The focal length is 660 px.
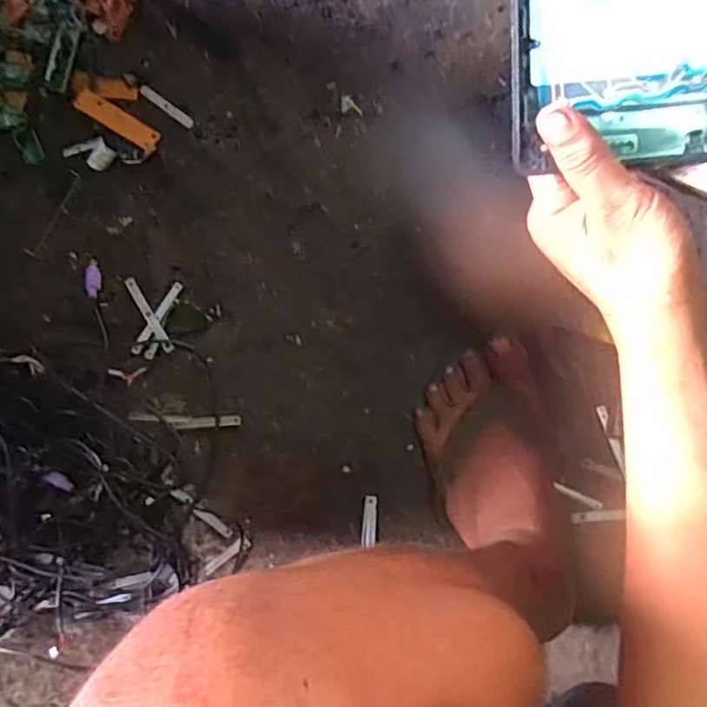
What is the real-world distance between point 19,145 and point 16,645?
1.432ft

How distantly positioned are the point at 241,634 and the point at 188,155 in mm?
494

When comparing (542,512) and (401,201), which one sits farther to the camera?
(401,201)

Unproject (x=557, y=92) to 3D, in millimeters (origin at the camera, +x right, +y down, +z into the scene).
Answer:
(96, -124, 313)

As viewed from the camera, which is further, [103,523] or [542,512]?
[103,523]

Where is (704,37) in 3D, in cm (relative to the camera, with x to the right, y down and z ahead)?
(15.9, -14.3, 29.9)

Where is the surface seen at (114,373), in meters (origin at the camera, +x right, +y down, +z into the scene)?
(-0.213, 0.017, 0.589)

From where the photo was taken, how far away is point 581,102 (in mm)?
313

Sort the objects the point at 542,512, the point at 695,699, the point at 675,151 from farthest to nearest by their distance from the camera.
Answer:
the point at 542,512 > the point at 675,151 > the point at 695,699

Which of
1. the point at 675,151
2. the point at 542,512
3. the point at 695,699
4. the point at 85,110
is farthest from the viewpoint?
the point at 85,110

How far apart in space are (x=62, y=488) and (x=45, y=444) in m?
0.042

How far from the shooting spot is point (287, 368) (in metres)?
0.596

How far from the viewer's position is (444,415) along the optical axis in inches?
22.00

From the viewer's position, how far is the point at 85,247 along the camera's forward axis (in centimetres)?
60.4

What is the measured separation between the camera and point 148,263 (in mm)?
600

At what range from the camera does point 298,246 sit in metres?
0.585

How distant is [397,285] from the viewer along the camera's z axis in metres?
0.581

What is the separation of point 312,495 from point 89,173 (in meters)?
0.355

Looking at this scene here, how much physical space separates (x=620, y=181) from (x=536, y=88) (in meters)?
0.060

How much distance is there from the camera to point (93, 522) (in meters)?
0.590

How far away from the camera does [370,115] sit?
1.855ft

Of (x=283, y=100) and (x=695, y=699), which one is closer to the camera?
(x=695, y=699)

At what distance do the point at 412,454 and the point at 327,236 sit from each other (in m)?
0.208
